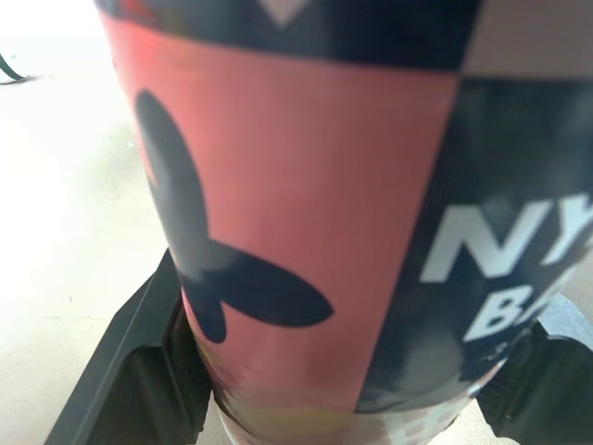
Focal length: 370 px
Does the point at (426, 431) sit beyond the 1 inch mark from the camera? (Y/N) Y
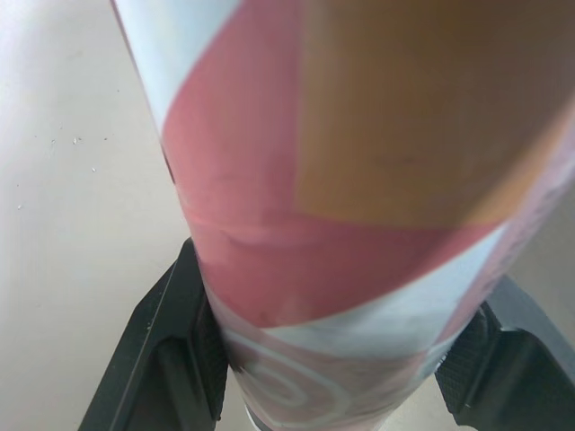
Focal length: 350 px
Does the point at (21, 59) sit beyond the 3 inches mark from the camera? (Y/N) Y
